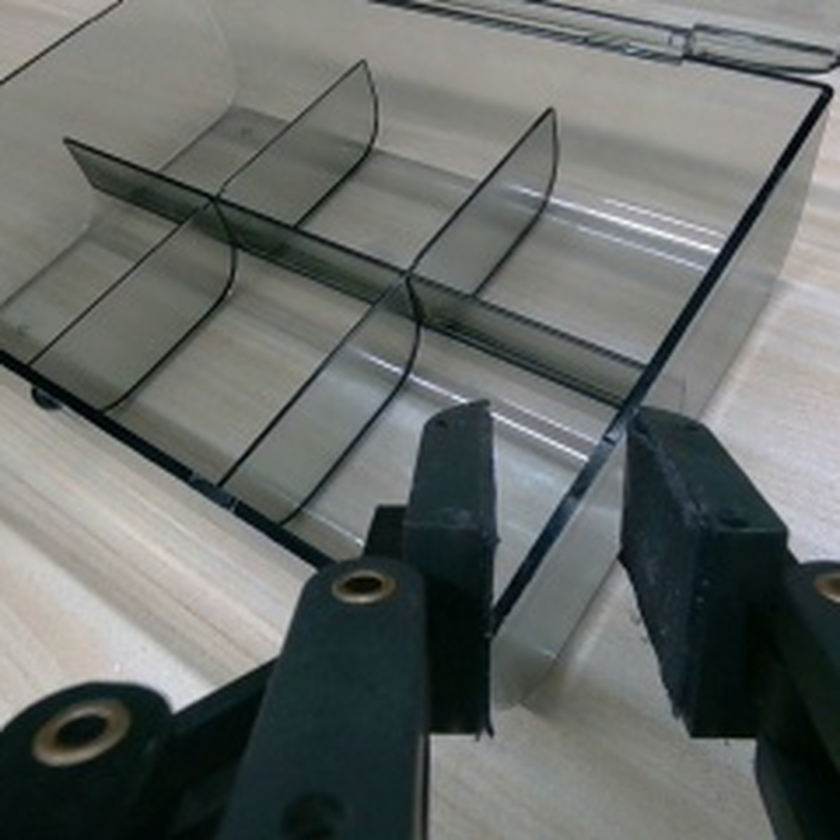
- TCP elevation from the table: 39 mm
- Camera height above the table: 137 mm
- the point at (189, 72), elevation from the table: 21 mm
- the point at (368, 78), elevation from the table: 22 mm
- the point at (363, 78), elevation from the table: 23 mm
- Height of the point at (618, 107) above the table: 32 mm
